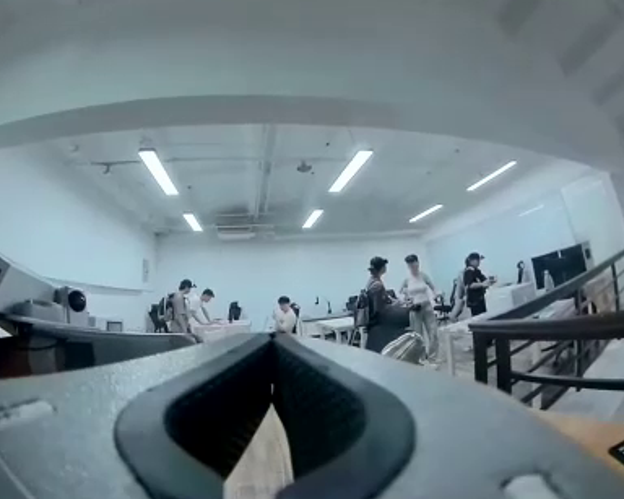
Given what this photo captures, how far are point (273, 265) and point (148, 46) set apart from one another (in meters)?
5.089

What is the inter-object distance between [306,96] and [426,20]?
5.368 ft

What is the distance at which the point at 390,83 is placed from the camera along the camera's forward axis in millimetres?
1183

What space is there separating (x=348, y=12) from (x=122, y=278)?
547.9cm

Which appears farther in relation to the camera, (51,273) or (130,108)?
(51,273)

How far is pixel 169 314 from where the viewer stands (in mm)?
3612

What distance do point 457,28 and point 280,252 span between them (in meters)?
5.154

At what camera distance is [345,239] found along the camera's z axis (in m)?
6.101

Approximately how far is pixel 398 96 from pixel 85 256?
4552mm

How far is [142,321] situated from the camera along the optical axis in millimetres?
4928

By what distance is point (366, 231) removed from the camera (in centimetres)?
616.1

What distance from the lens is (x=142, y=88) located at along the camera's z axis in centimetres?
83.4

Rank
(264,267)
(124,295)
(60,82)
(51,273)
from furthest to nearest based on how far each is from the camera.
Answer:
1. (264,267)
2. (124,295)
3. (51,273)
4. (60,82)

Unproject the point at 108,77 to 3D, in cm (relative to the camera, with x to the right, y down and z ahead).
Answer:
(-102.0, -85.2, 79.3)

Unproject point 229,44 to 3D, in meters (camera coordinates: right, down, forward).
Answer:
(-0.412, -1.090, 0.988)

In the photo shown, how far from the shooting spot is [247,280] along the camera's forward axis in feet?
18.362

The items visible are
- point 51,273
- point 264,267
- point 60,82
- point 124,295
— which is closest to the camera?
point 60,82

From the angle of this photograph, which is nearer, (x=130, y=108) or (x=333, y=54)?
(x=130, y=108)

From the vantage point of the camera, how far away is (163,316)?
3.635 metres

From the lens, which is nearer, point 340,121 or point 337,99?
point 337,99

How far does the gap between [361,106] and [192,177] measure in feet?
11.792

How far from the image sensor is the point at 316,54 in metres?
1.102

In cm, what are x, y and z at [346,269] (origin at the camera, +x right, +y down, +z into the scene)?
(84.9, 47.8, 604.9)
